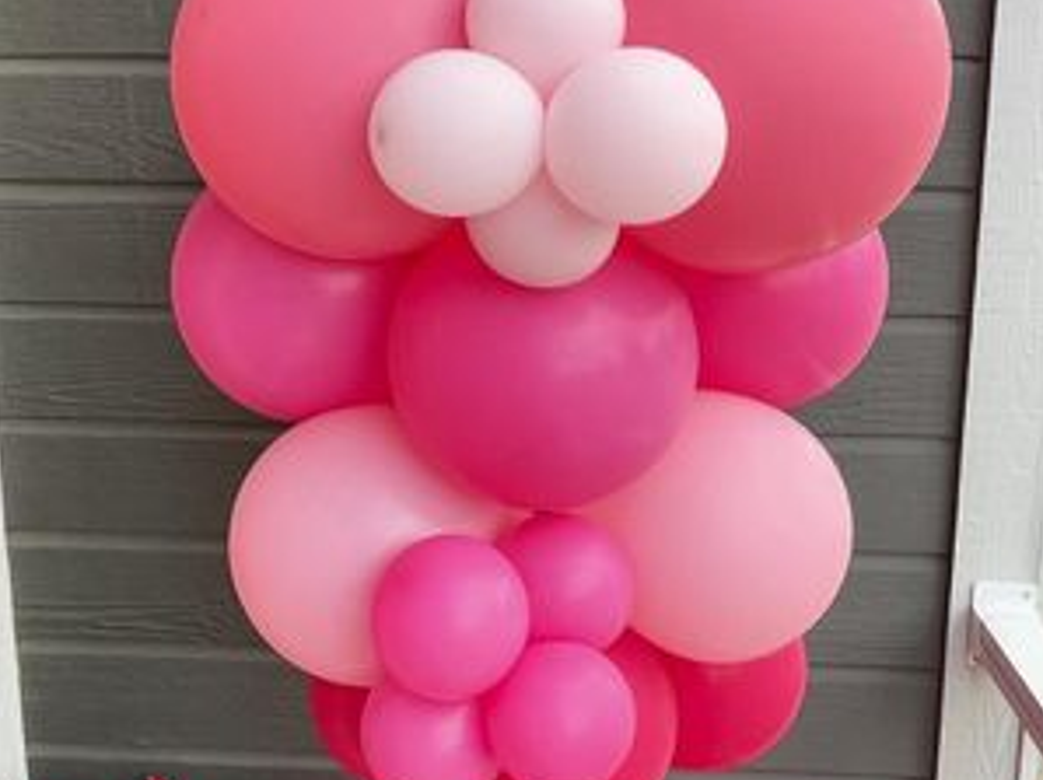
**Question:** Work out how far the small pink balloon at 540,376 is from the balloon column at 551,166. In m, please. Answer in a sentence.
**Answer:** A straight line from the small pink balloon at 540,376 to the balloon column at 551,166 would be 0.17 metres long.

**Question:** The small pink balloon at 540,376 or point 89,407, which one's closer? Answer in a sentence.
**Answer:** Weighing point 89,407 against the small pink balloon at 540,376 for camera distance, the nearer is the small pink balloon at 540,376.

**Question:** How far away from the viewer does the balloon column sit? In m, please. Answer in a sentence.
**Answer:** By my estimate, the balloon column is 1.29 metres from the camera.

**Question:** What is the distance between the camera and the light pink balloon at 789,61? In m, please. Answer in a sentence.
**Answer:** The light pink balloon at 789,61 appears at a camera distance of 1.31 metres.

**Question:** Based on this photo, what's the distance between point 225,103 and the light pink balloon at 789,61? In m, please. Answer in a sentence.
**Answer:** Point 225,103 and the light pink balloon at 789,61 sit about 0.44 metres from each other.

